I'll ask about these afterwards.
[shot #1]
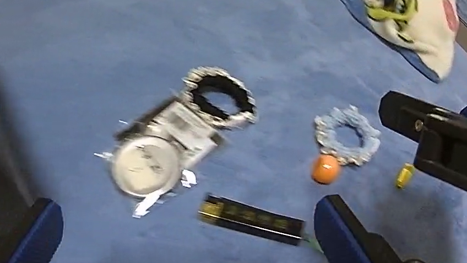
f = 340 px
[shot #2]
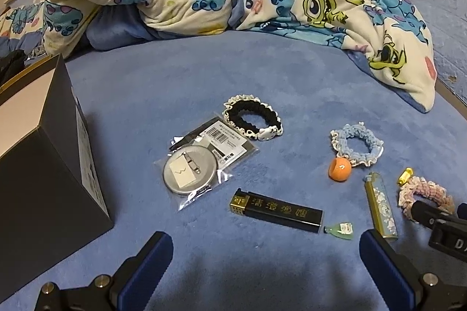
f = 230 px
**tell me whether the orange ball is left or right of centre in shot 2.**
Right

